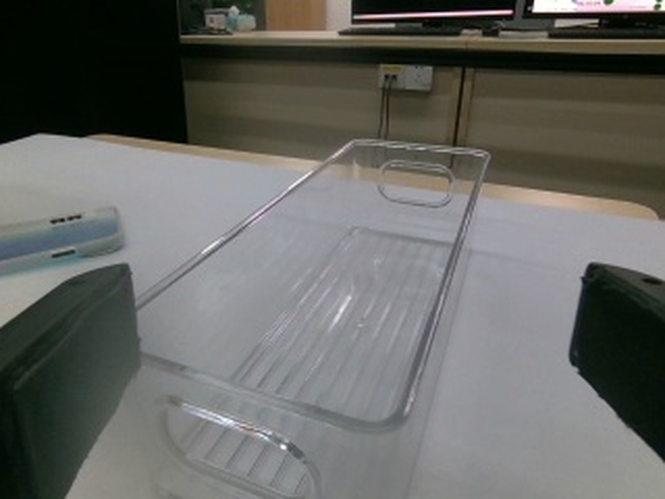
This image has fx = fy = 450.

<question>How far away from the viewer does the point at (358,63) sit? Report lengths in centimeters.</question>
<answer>About 147.2 centimeters.</answer>
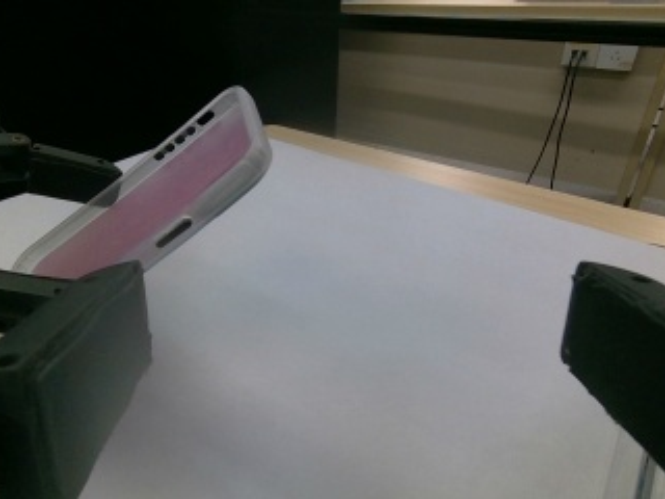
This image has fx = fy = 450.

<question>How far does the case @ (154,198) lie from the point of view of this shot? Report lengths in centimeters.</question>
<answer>About 18.7 centimeters.</answer>
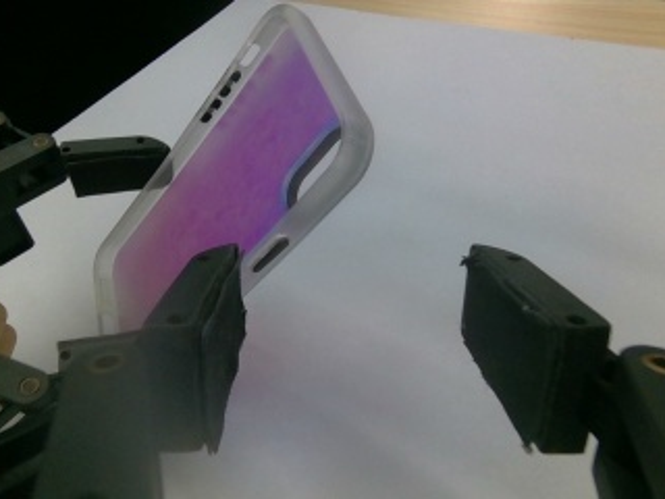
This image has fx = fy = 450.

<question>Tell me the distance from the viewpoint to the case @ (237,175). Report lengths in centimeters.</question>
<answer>About 14.8 centimeters.</answer>
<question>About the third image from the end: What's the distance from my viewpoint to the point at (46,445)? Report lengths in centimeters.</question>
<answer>About 5.9 centimeters.</answer>
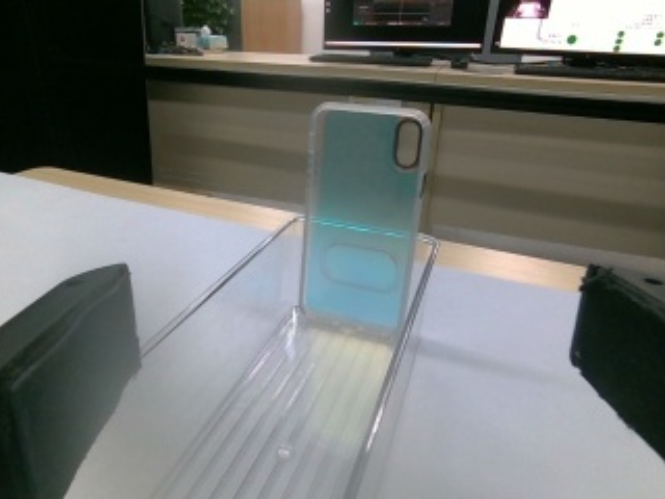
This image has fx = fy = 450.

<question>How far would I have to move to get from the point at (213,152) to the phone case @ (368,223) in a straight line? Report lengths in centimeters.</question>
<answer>About 151.4 centimeters.</answer>
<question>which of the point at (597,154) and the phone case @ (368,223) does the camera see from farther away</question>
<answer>The point at (597,154).</answer>
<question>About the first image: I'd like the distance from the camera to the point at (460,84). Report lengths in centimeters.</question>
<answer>About 142.0 centimeters.</answer>
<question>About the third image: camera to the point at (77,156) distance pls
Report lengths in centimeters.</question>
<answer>About 16.8 centimeters.</answer>
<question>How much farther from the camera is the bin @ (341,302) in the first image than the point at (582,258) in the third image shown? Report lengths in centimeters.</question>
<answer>5.5 centimeters.</answer>
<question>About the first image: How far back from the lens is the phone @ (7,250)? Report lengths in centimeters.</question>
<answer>About 34.0 centimeters.</answer>
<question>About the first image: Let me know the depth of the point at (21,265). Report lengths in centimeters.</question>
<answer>About 32.0 centimeters.</answer>
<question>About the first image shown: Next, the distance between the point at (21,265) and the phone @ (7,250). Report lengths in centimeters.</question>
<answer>About 3.5 centimeters.</answer>
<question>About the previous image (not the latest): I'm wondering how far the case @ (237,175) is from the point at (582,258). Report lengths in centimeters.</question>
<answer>About 17.6 centimeters.</answer>
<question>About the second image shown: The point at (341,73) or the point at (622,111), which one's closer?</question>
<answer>The point at (622,111).</answer>
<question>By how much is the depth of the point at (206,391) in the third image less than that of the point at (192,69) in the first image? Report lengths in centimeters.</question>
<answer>161.5 centimeters.</answer>
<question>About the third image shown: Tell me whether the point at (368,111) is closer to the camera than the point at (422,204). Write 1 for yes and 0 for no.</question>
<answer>0</answer>
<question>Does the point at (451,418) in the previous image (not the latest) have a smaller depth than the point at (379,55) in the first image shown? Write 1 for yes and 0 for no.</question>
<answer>1</answer>
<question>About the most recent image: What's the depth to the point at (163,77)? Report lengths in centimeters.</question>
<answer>About 123.9 centimeters.</answer>
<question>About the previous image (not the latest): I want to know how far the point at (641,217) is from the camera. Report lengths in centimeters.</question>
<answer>About 23.3 centimeters.</answer>
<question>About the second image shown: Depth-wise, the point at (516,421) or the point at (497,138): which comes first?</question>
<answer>The point at (516,421).</answer>
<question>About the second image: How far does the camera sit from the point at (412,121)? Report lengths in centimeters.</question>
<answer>About 162.8 centimeters.</answer>
